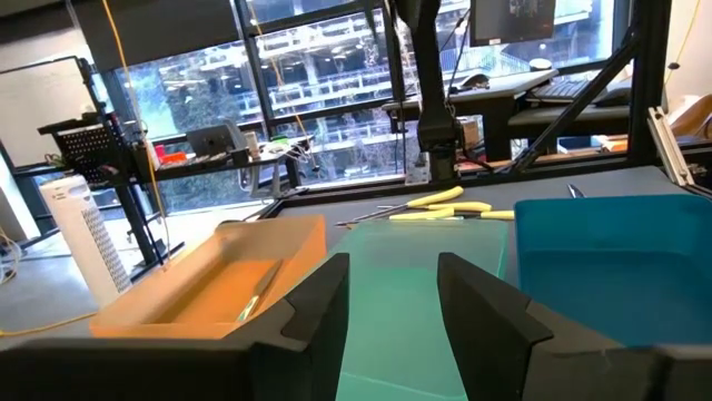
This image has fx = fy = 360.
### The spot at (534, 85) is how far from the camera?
Approximately 1.141 meters.

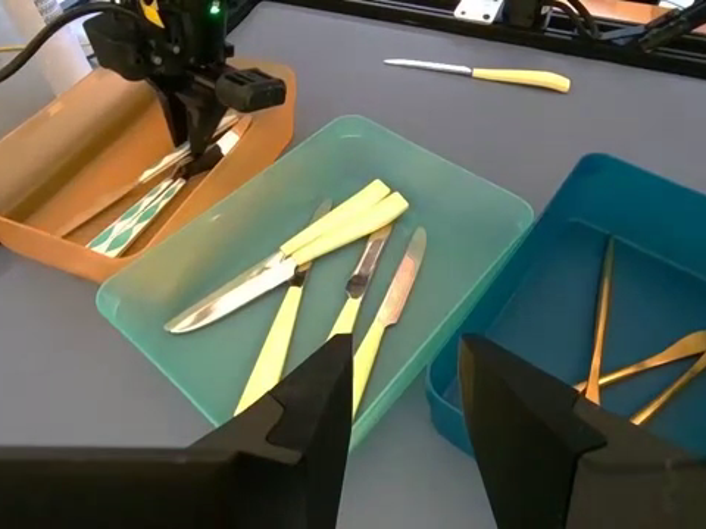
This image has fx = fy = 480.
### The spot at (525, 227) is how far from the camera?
Approximately 0.328 meters.

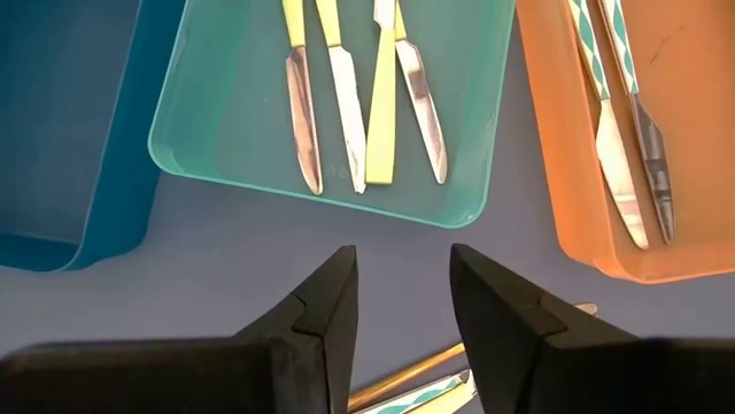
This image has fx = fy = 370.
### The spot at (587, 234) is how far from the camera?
Approximately 0.226 meters.

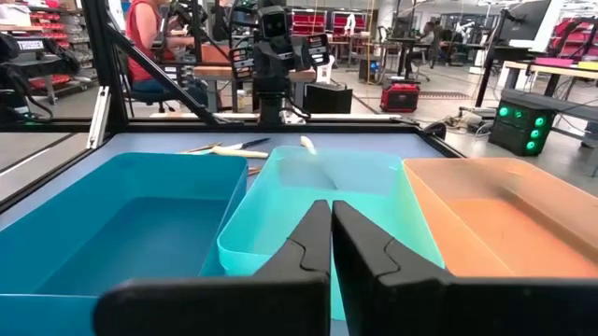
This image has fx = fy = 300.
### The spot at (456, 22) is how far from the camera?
Approximately 4.434 meters.

